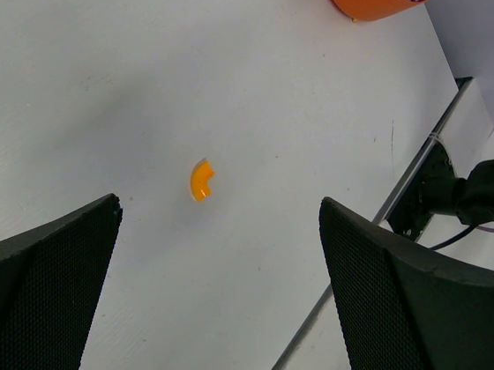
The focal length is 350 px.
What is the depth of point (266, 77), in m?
0.422
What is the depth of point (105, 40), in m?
0.323
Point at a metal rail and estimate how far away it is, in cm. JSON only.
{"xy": [410, 176], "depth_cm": 57.2}
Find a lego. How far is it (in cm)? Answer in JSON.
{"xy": [200, 180], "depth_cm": 36.9}
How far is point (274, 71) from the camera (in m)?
0.429
